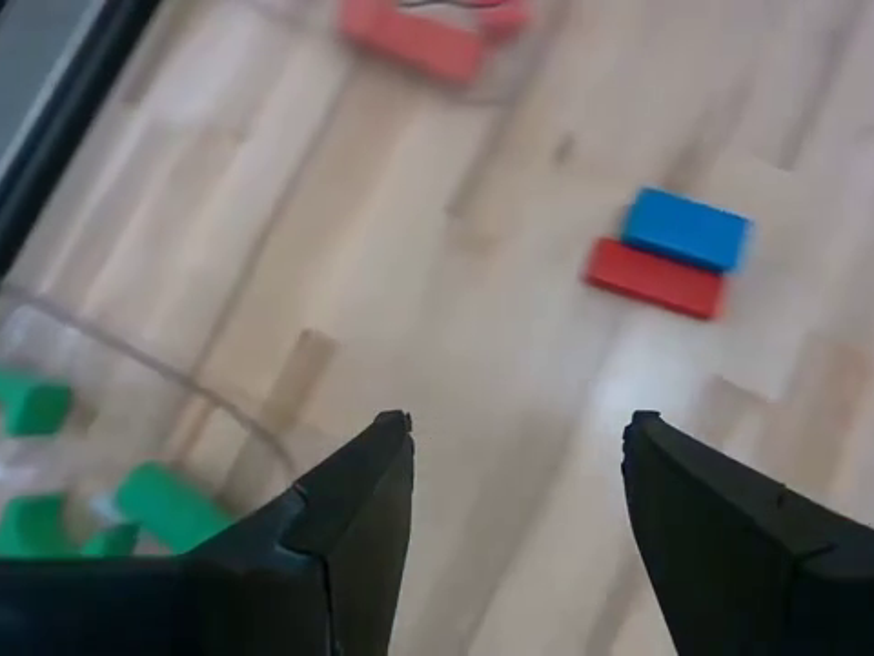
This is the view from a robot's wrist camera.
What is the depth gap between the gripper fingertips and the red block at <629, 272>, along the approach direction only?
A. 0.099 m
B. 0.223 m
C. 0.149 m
B.

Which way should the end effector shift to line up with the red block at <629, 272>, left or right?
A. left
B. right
B.

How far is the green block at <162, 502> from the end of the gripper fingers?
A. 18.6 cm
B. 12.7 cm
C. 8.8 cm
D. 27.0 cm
D.

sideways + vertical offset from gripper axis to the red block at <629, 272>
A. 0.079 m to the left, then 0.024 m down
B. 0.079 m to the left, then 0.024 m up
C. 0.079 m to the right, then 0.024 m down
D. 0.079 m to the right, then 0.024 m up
C.

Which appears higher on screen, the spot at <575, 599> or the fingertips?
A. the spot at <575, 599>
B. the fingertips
B.

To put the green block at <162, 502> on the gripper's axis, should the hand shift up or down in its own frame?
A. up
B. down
B.

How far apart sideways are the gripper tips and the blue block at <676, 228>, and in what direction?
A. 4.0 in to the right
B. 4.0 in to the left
A.

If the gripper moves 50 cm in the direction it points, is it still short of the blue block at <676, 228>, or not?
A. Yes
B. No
B.

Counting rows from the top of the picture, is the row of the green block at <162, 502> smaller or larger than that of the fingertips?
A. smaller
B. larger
B.

